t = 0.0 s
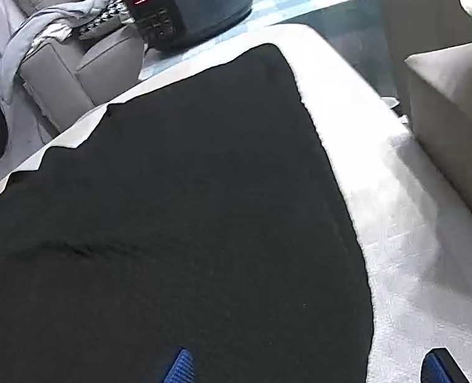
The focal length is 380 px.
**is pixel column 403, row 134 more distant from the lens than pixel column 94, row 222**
No.

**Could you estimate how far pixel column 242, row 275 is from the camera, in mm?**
Around 176 mm.

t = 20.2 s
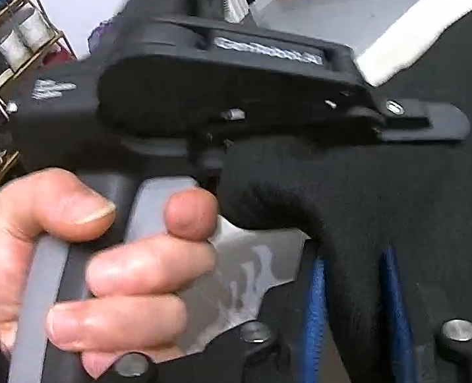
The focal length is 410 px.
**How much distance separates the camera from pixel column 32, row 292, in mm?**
Around 123 mm.

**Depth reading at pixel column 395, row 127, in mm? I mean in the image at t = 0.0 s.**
Around 225 mm.

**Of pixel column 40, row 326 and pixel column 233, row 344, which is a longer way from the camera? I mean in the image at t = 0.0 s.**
Pixel column 40, row 326.

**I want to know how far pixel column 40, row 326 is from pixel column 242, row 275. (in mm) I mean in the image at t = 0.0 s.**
Around 142 mm.

